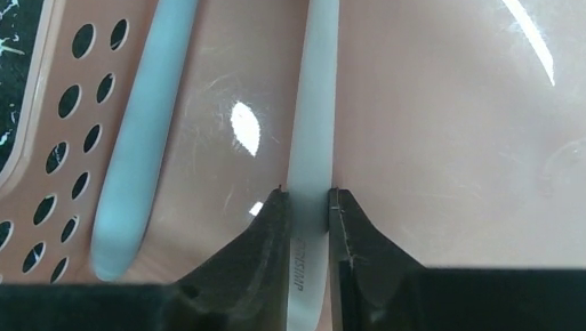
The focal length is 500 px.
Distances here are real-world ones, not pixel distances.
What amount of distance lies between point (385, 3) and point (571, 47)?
2.08 inches

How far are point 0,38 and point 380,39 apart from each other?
113mm

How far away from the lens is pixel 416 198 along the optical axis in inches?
5.97

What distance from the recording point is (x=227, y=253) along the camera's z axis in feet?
0.309

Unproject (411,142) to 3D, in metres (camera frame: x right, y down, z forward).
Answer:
(0.035, -0.007, 0.145)

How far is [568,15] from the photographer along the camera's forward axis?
0.127 metres

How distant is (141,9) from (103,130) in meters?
0.035

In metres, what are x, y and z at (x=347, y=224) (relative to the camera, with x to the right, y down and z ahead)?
(0.012, 0.013, 0.108)

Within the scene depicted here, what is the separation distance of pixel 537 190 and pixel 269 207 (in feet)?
0.271

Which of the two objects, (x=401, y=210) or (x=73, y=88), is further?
(x=401, y=210)

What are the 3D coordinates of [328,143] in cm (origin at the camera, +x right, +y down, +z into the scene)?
(1.1, -0.7, 14.7)

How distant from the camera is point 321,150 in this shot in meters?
0.148

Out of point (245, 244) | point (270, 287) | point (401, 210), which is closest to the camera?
point (270, 287)

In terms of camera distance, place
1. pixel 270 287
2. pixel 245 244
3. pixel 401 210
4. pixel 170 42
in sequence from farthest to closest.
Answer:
pixel 401 210, pixel 170 42, pixel 245 244, pixel 270 287

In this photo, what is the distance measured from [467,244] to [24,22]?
15.1cm

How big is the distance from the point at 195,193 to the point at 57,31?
72mm

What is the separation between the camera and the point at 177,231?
16.5 centimetres

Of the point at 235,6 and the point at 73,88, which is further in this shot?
the point at 235,6

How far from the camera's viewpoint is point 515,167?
0.144 m

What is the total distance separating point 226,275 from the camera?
0.269 feet

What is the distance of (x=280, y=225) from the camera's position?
0.359 feet

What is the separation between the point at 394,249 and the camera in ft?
0.309
